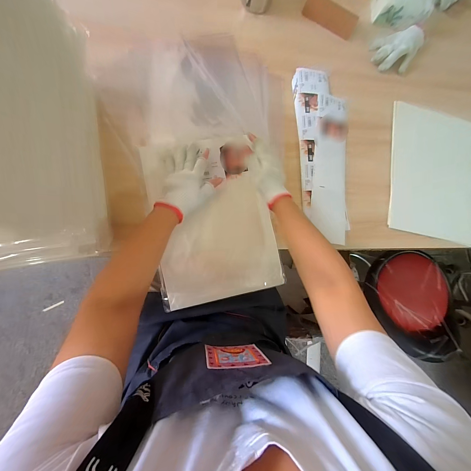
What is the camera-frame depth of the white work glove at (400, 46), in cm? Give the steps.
Edges: (370, 45), (422, 45)
Physical size across the line of sight ≈ 15.0 cm
Size in pixels = 422 - 370 = 52 px
Focal length ≈ 220 px
Distance = focal length × physical size / size in pixels = 220 × 15.0 / 52 = 63.5 cm
